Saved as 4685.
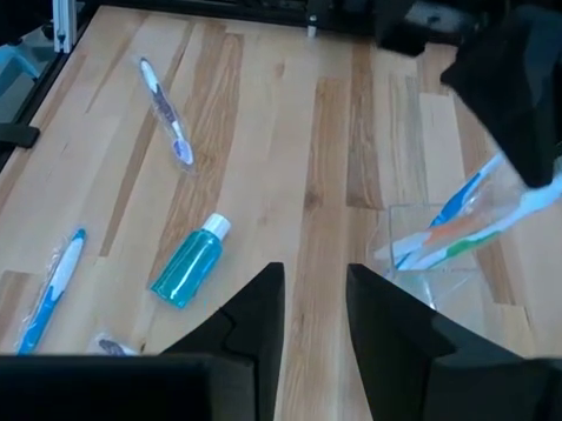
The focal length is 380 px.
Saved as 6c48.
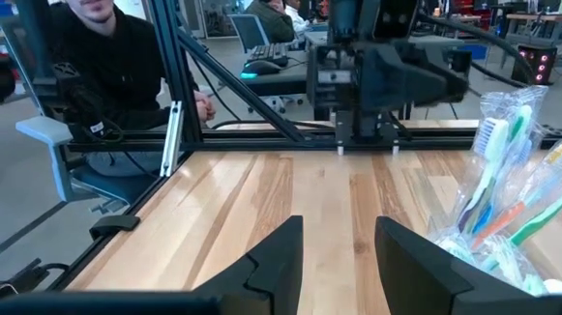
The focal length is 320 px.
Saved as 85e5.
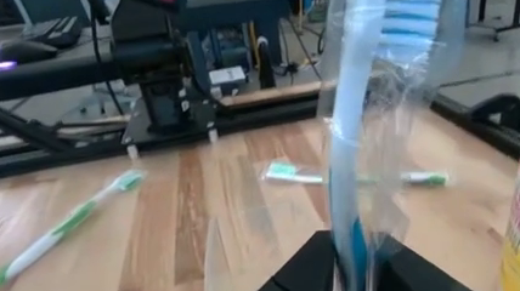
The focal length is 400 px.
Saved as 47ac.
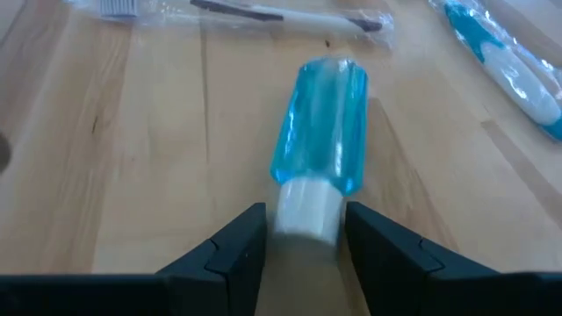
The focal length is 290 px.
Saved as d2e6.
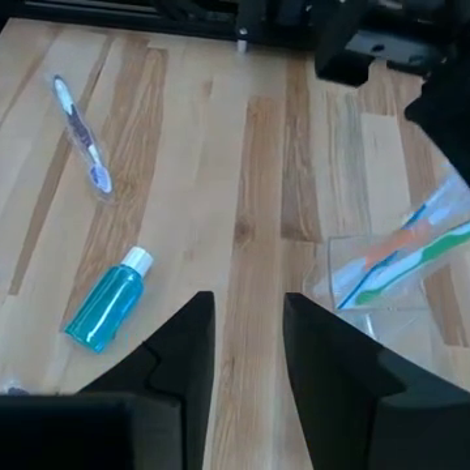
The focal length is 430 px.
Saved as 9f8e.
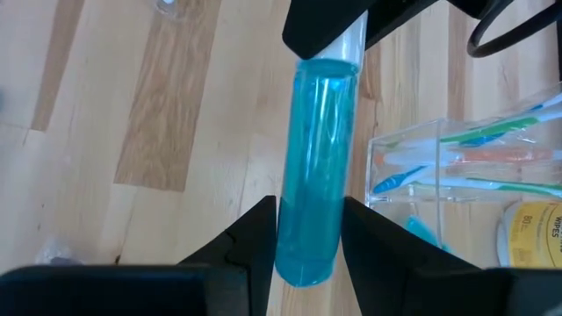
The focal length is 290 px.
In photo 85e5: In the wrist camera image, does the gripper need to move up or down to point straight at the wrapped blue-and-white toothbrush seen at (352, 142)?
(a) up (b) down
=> (a) up
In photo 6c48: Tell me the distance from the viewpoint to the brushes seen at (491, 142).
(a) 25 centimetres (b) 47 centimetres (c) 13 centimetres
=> (a) 25 centimetres
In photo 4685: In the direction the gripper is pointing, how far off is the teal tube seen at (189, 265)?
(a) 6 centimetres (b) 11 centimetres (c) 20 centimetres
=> (c) 20 centimetres
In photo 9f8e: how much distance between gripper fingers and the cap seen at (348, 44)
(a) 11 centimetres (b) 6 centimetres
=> (b) 6 centimetres
